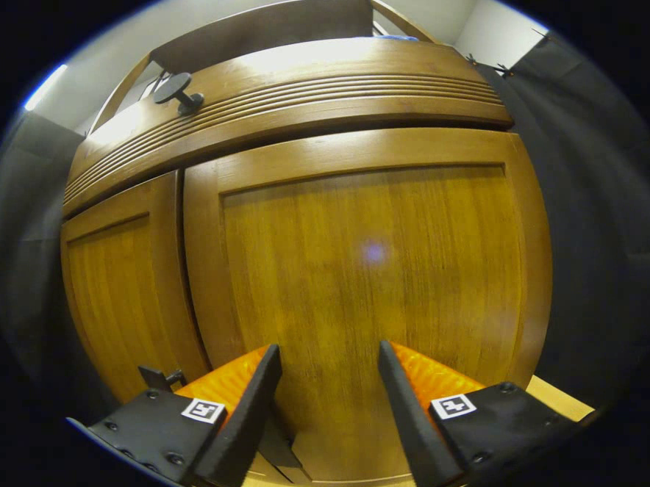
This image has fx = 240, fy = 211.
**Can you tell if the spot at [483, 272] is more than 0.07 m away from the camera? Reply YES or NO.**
YES

